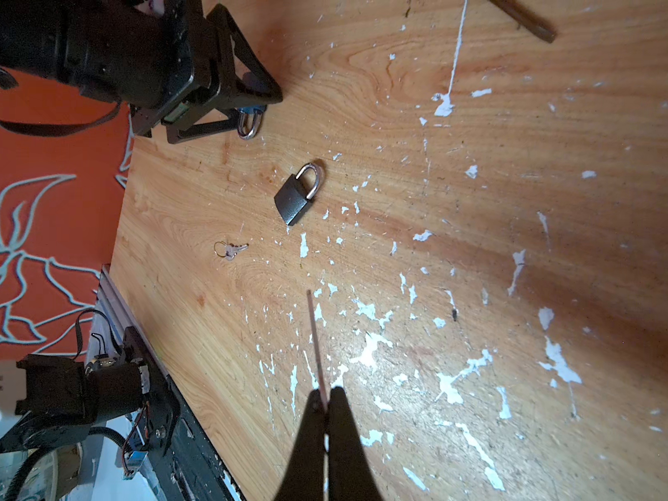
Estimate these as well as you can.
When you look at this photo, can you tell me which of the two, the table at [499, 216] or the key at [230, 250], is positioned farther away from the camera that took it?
The key is farther.

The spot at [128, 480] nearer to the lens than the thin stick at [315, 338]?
No

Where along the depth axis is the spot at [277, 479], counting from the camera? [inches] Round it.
I'd estimate 10 inches.

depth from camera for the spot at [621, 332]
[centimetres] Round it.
I'd estimate 13 centimetres.

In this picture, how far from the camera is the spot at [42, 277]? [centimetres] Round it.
I'd say 53 centimetres.

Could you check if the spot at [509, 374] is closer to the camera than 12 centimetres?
No

